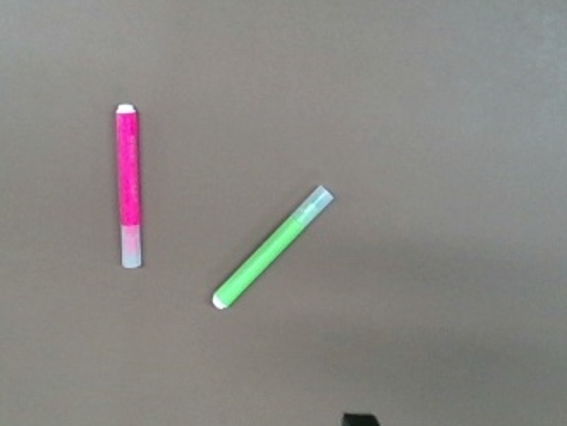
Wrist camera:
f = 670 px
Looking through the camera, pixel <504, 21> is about 0.548 meters away.
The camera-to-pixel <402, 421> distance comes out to 0.611 meters.
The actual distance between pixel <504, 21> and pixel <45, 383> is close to 0.486 meters.
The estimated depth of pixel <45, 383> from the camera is 0.561 meters.
